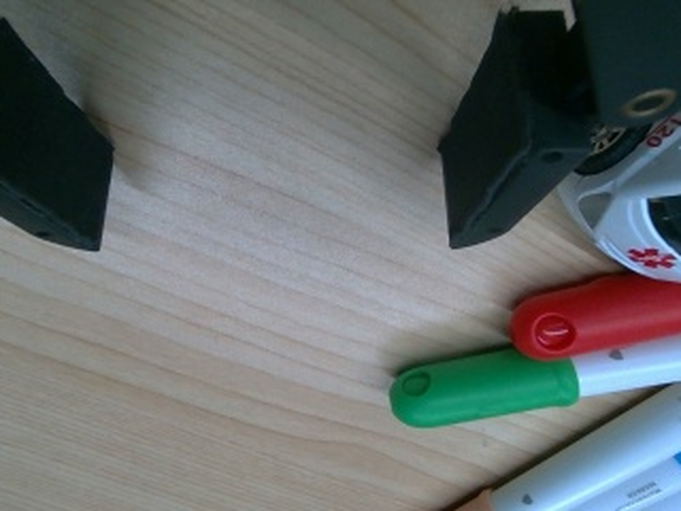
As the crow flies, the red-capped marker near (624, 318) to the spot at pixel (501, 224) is 5.4 cm.
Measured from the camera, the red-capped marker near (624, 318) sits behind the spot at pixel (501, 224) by 3.1 cm.
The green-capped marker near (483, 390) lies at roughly 12.3 cm from the camera.
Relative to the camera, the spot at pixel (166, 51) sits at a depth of 9.3 cm.
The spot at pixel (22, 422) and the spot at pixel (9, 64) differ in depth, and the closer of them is the spot at pixel (9, 64).
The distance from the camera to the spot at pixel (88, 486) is 16.1 cm.
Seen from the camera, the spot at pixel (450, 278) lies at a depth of 12.3 cm.
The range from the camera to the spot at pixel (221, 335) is 13.0 cm.
